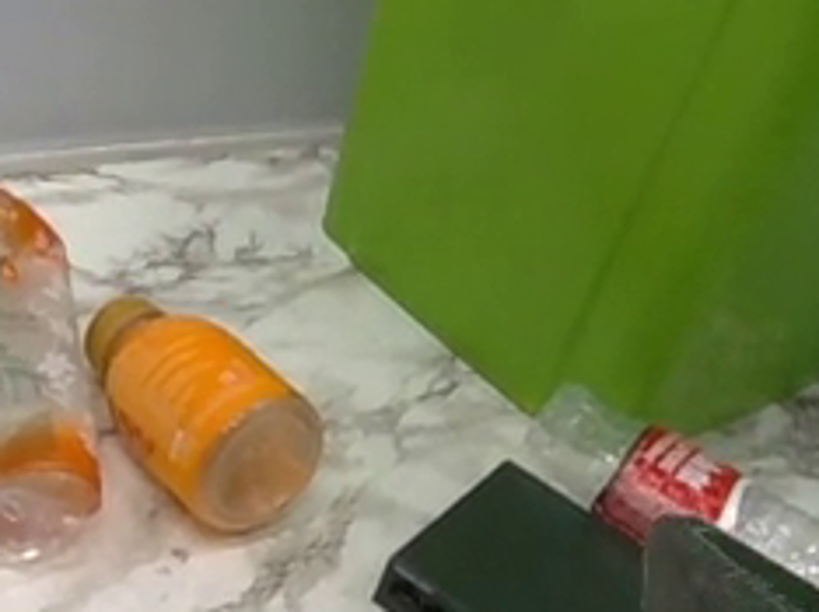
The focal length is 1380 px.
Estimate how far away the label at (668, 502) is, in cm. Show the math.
Actual size ≈ 4.5 cm
Edge pixels: (647, 536), (702, 451)
Apparent size = √((702 − 647)² + (536 − 451)²) = 101 px
Distance = focal length × actual size ÷ apparent size = 1380 × 4.5 ÷ 101 = 61.5 cm
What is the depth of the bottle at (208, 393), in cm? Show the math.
Actual size ≈ 6.2 cm
Edge pixels: (140, 462), (249, 353)
Apparent size = √((249 − 140)² + (462 − 353)²) = 154 px
Distance = focal length × actual size ÷ apparent size = 1380 × 6.2 ÷ 154 = 55.6 cm
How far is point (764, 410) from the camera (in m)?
0.75
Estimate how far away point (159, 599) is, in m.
0.53
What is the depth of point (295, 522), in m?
0.58
